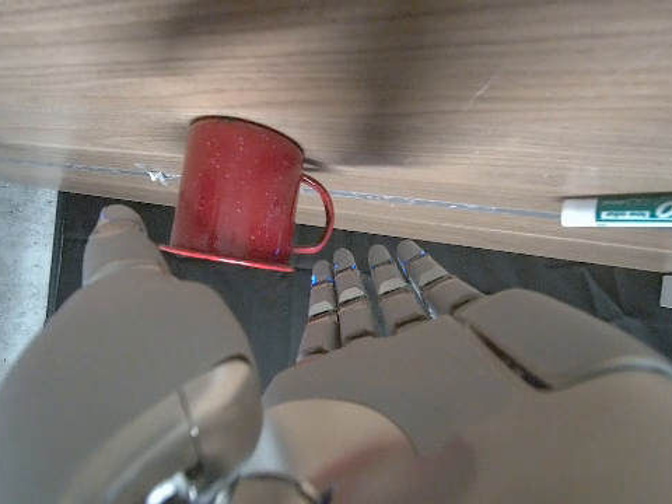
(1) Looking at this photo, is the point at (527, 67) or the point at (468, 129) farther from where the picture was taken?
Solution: the point at (468, 129)
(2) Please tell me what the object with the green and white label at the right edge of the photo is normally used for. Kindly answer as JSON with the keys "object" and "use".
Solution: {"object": "marker", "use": "writing or drawing"}
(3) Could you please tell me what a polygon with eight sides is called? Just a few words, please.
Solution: An octagon
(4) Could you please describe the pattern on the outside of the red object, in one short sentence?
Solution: It is covered with small, pale speckles.
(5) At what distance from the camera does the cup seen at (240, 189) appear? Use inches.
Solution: about 7 inches
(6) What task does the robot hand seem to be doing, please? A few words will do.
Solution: Reaching to grasp a mug
